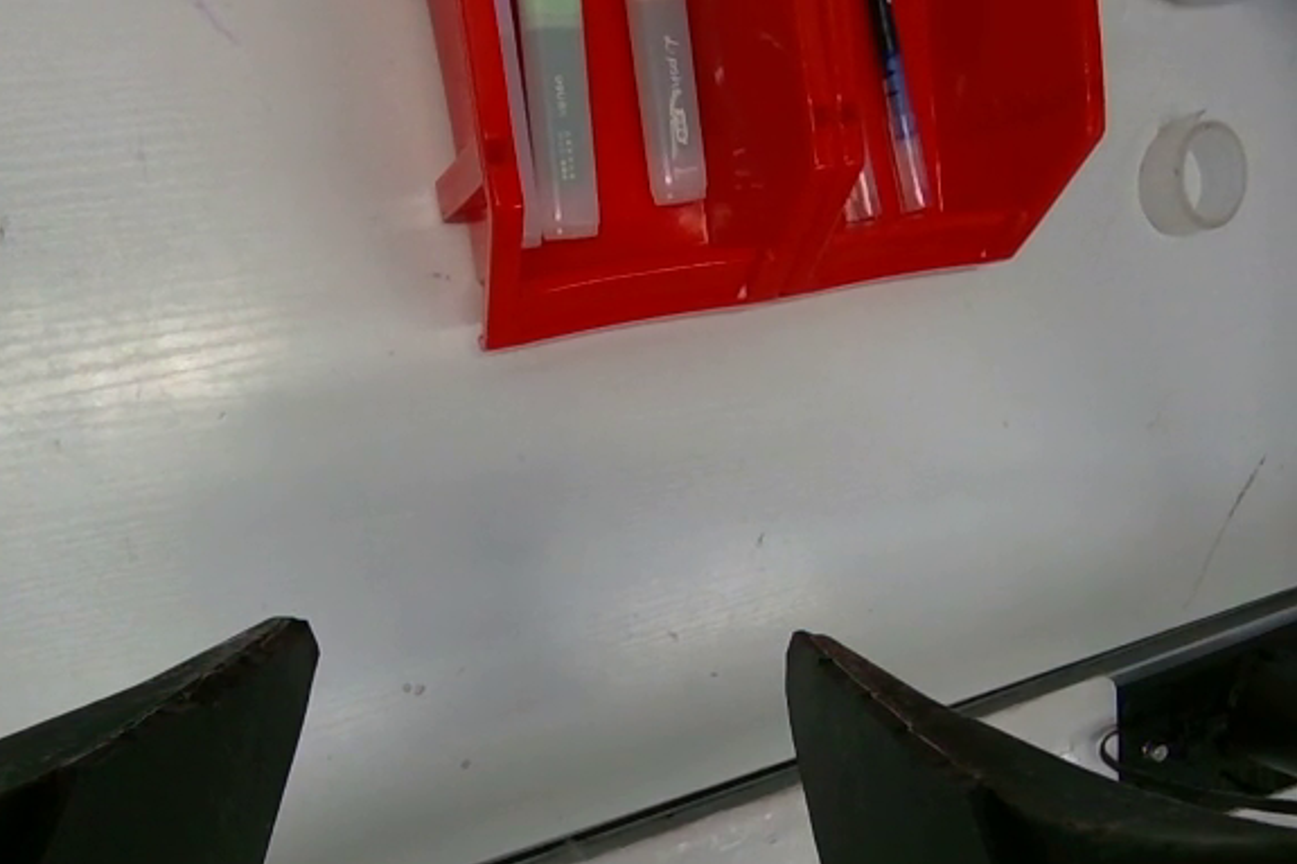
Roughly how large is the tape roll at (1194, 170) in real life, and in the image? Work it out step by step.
Physical size ≈ 5.5 cm
Edges: (1193, 116), (1193, 233)
Apparent size = 233 - 116 = 117 px
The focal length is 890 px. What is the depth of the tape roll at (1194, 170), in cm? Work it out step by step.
Depth = focal length × physical size / apparent size = 890 × 5.5 / 117 = 41.8 cm
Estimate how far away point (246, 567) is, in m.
0.326
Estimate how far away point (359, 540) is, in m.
0.338
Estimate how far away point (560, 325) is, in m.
0.317
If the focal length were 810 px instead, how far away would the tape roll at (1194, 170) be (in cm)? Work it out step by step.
Depth = focal length × physical size / apparent size = 810 × 5.5 / 117 = 38.1 cm
